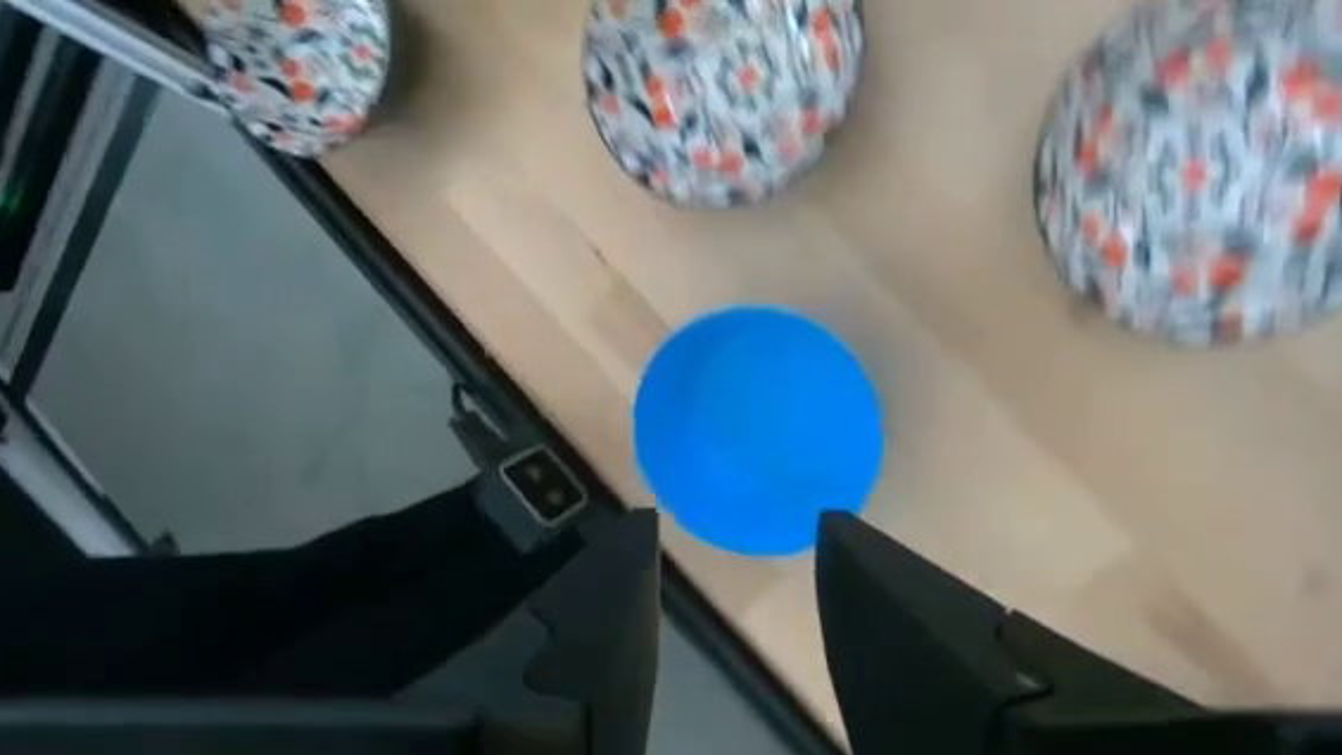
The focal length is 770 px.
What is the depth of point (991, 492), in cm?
37.3
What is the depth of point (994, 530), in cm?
37.6
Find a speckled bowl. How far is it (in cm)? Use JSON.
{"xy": [718, 74], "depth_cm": 36.5}
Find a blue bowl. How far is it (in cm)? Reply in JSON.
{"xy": [756, 411], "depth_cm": 40.1}
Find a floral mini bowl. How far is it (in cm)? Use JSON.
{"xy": [298, 51], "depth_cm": 43.8}
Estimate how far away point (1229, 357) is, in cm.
32.2
